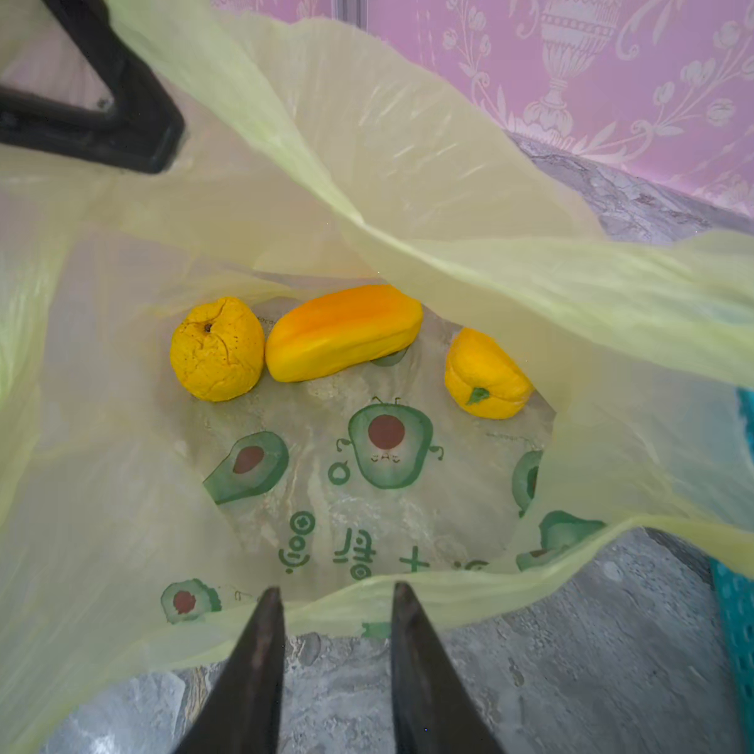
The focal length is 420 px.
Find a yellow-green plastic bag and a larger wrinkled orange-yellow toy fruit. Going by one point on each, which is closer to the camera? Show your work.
Yellow-green plastic bag: pixel (642, 354), depth ≈ 7.7 cm
Larger wrinkled orange-yellow toy fruit: pixel (219, 336), depth ≈ 29.1 cm
Depths: 7.7 < 29.1
Answer: yellow-green plastic bag
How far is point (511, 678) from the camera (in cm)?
22.4
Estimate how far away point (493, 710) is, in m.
0.217
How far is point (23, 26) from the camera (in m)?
0.087
